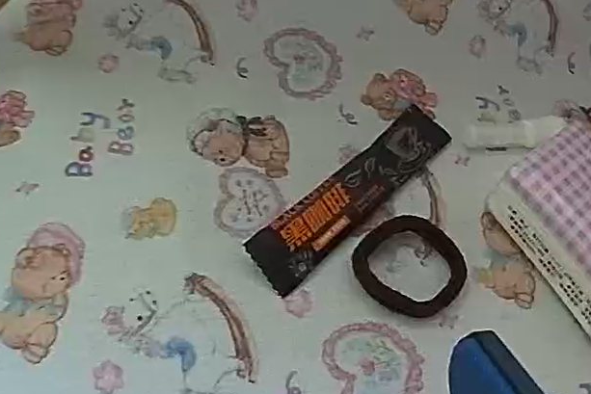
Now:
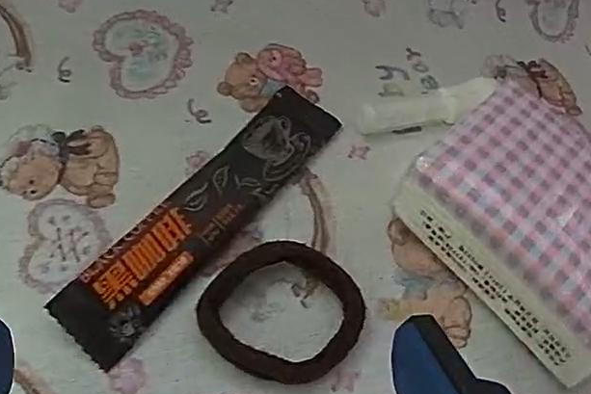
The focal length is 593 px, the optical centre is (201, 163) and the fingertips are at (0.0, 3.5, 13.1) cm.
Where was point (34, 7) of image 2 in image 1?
[218, 12]
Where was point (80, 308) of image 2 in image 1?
[269, 248]
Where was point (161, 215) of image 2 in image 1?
[329, 187]
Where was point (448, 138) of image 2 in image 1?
[532, 156]
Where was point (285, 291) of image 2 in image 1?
[409, 253]
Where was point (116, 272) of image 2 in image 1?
[296, 224]
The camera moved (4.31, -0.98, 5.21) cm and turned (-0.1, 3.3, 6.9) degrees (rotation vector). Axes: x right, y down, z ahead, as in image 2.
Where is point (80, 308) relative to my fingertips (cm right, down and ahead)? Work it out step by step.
Same point in image 1: (269, 248)
Lens distortion: small
Corrected for the turn = (269, 248) rotated by (0.1, -3.3, -6.9) degrees = (244, 240)
Disparity in x = 244 - 80 = 164 px
Pixels from centre = 244 - 201 = 43 px
Depth = (focal length · move right - pixels from centre · move ahead) / disparity = (593 · 4.31 - 43 · 5.21) / 164 = (2555.83 - 224.03) / 164 = 2331.8 / 164 = 14.2 cm
Right of the camera = (x - centre x) · depth / focal length = (80 - 201) · 14.2 / 593 = -2.9 cm
Down from the camera = (y - centre y) · depth / focal length = (308 - 163) · 14.2 / 593 = 3.5 cm
From the fingertips = (right, down, depth) - fingertips = (-2.9, 3.5, 14.2) - (0.0, 3.5, 13.1) = (-2.9, 0.0, 1.1) cm
Would closing now pinch that exact spot? maybe
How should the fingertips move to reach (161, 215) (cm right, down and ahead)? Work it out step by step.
Same point in image 1: (329, 187)
Lens distortion: small
Corrected for the turn = (329, 187) rotated by (0.1, -3.3, -6.9) degrees = (296, 172)
Disparity in x = 296 - 161 = 135 px
Pixels from centre = 296 - 201 = 95 px
Depth = (focal length · move right - pixels from centre · move ahead) / disparity = (593 · 4.31 - 95 · 5.21) / 135 = (2555.83 - 494.95) / 135 = 2060.88 / 135 = 15.3 cm
Right of the camera = (x - centre x) · depth / focal length = (161 - 201) · 15.3 / 593 = -1.0 cm
Down from the camera = (y - centre y) · depth / focal length = (215 - 163) · 15.3 / 593 = 1.3 cm
From the fingertips = (right, down, depth) - fingertips = (-1.0, 1.3, 15.3) - (0.0, 3.5, 13.1) = (-1.0, -2.2, 2.2) cm
Would closing now pinch that exact spot? no
